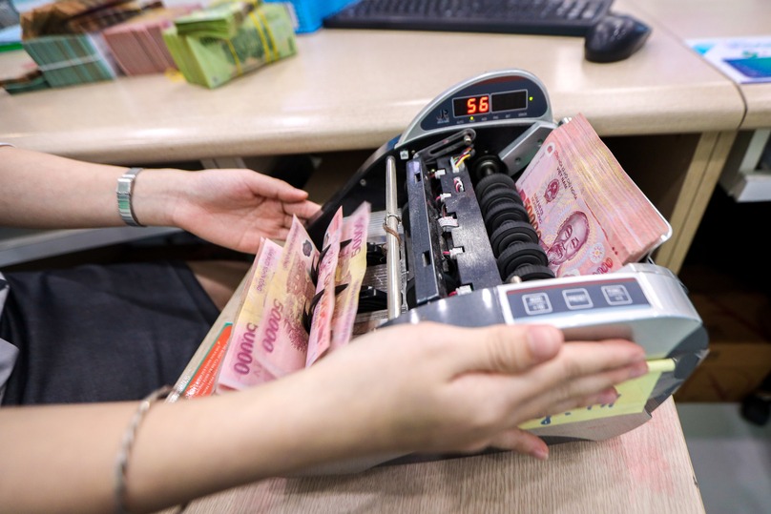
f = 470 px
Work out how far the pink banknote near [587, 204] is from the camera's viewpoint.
~0.379m

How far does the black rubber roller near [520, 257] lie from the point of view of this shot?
~0.386m

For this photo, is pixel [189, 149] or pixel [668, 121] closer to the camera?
pixel [668, 121]

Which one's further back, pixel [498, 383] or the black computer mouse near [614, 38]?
the black computer mouse near [614, 38]

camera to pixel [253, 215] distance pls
~0.604m

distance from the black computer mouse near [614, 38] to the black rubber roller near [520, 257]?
~0.369m

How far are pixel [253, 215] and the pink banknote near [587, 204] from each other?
~0.403m

